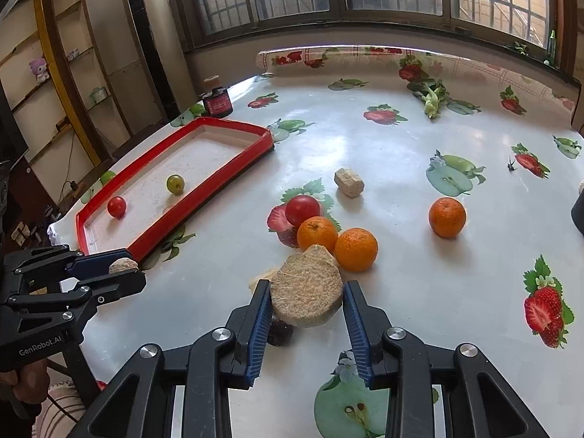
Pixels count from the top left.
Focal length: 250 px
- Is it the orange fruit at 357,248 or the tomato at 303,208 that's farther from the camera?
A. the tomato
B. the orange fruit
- A
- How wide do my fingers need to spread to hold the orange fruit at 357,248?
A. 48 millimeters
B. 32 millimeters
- B
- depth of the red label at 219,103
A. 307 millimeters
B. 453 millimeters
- B
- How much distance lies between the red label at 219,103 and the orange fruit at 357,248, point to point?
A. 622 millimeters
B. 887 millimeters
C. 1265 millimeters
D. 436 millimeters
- D
